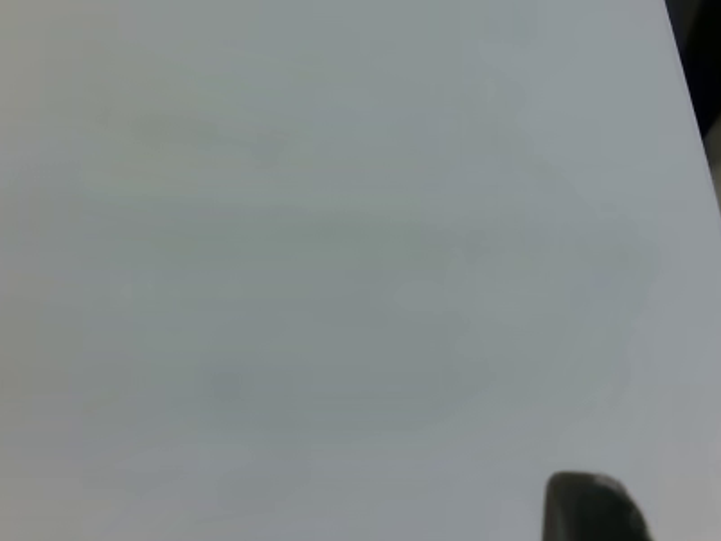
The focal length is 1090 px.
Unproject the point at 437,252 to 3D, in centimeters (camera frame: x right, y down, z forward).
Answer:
(3.6, -0.8, 50.8)

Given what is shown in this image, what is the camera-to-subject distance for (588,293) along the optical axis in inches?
19.98

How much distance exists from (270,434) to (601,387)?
146 mm

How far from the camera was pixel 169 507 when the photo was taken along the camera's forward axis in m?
0.43

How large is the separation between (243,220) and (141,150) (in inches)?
2.45

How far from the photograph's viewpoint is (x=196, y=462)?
0.44 metres

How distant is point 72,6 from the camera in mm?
554

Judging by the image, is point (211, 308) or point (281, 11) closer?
point (211, 308)

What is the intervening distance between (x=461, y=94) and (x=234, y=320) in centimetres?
17.3

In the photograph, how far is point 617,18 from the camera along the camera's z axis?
23.41 inches

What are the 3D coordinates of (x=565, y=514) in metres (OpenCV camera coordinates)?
(0.021, 0.025, 0.116)

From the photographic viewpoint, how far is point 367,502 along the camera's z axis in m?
0.45

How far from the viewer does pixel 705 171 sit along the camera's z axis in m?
0.55

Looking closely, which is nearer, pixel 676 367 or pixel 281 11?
pixel 676 367

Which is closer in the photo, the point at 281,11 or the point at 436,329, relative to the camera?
the point at 436,329

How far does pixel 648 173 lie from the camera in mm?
546

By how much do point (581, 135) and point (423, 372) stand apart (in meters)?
0.16

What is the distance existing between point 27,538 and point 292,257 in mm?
165

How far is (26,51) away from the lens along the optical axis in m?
0.54

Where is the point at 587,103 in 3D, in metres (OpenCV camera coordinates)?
(0.115, -0.085, 0.563)

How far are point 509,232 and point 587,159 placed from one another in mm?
62
